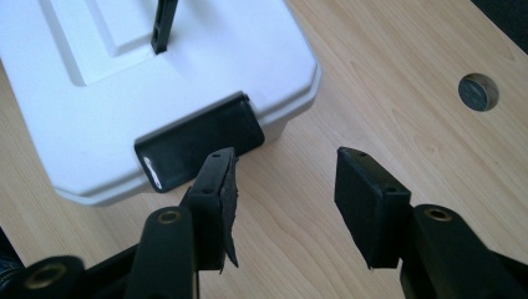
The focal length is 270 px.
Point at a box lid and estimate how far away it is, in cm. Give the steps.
Pixel: (125, 80)
Endpoints: (18, 102), (311, 102)
Size in pixels = 311 − 18 = 293 px
True size ≈ 17.3 cm
Distance = focal length × true size / size in pixels = 270 × 17.3 / 293 = 15.9 cm
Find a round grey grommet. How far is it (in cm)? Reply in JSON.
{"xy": [477, 92], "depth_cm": 32.2}
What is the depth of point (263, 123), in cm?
16.7
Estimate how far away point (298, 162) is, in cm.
30.0
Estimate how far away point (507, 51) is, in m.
0.332
